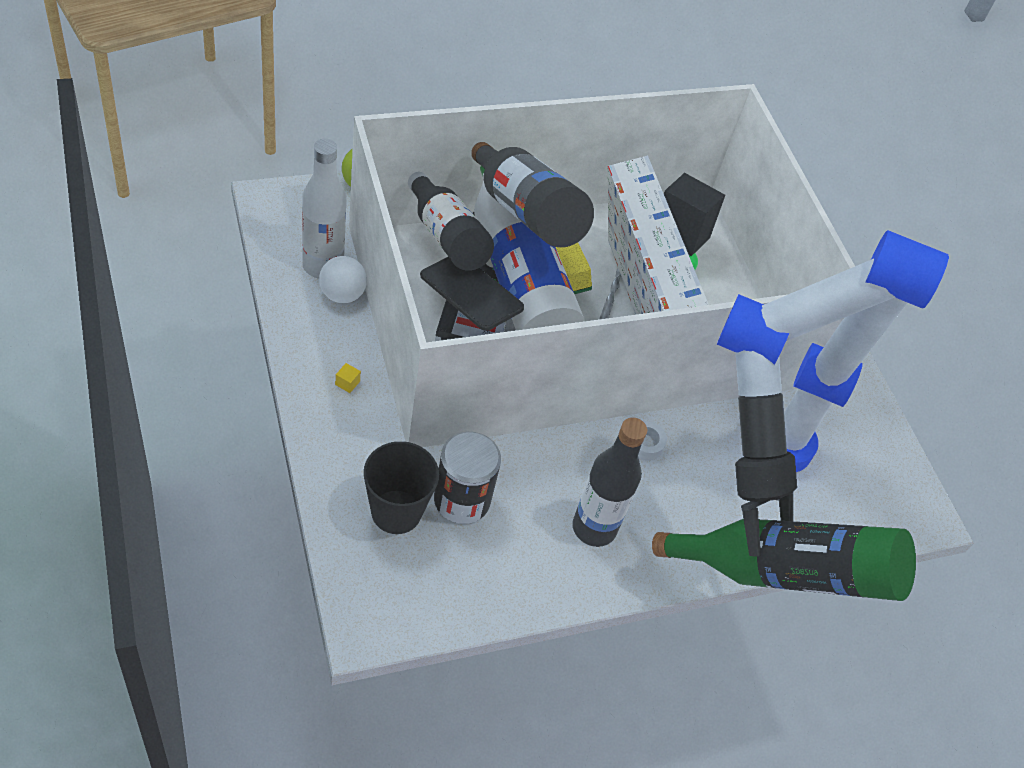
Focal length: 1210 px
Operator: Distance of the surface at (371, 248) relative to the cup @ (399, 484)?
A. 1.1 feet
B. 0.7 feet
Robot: A
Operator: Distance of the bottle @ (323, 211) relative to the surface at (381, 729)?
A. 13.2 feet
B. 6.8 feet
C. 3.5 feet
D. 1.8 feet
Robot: C
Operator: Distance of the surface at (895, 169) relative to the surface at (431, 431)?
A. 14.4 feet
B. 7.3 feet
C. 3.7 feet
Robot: B
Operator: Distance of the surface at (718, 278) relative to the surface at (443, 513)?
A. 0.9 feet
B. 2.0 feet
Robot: B
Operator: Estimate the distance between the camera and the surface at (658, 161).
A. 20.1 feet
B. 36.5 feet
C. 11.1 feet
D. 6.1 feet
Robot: D
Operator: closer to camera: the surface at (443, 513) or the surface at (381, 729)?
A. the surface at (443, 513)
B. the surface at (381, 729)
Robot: A
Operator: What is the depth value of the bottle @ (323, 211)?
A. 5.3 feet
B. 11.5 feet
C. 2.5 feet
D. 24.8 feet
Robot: A
